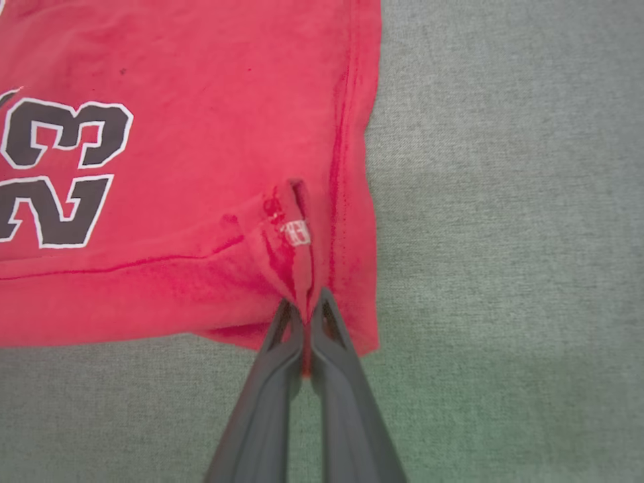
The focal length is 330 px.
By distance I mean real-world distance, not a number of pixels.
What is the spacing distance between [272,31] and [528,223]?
0.165m

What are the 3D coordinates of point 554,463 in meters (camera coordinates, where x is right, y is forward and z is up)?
(0.086, 0.124, -0.082)

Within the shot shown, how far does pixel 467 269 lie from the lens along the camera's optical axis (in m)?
0.144

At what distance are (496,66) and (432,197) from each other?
7.9 centimetres

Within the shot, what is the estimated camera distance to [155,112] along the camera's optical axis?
0.181 meters

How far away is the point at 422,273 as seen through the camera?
0.479 feet

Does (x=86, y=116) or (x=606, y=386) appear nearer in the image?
(x=606, y=386)

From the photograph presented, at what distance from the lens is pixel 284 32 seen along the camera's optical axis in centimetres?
18.3

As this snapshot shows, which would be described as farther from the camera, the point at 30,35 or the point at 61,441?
the point at 30,35

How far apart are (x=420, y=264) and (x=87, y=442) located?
18.0 centimetres

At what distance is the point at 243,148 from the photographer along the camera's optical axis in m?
0.165

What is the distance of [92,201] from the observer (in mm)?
169

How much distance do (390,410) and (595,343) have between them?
0.083 metres

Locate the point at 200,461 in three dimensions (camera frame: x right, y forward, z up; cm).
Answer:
(-5.4, 14.1, -9.7)

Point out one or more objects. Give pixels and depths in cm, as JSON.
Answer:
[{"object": "garment", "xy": [192, 121], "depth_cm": 17.6}]

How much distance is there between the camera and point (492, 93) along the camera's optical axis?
0.542 feet

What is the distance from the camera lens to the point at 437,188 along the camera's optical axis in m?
0.155

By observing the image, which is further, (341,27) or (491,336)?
(341,27)
